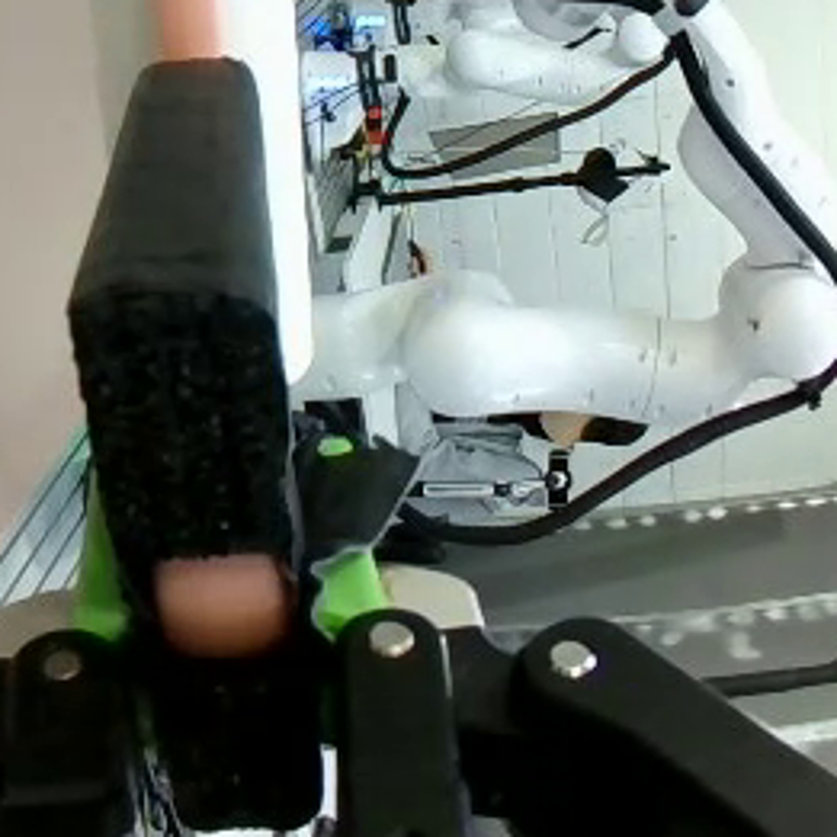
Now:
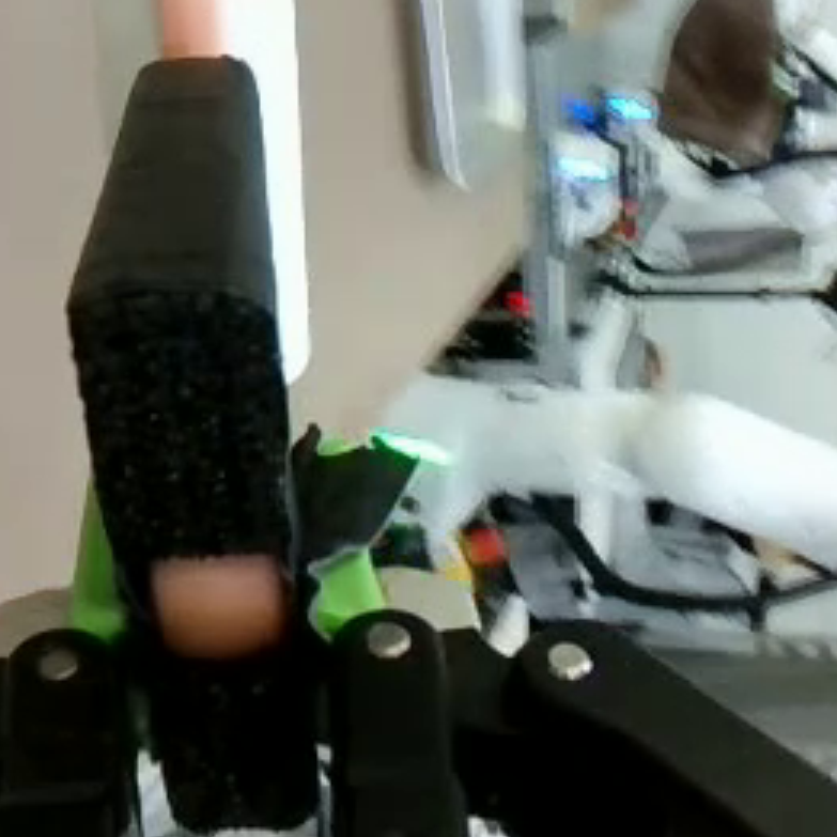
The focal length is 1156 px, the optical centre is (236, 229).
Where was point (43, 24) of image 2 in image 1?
out of view
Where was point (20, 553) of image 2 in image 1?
out of view
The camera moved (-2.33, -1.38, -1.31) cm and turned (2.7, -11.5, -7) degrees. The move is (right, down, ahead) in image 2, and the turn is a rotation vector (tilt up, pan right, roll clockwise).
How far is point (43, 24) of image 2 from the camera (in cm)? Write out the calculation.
In image 1: out of view, so can't triangulate
Estimated depth ≈ 46.1 cm
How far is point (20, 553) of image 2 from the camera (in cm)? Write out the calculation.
In image 1: out of view, so can't triangulate
Estimated depth ≈ 45.0 cm
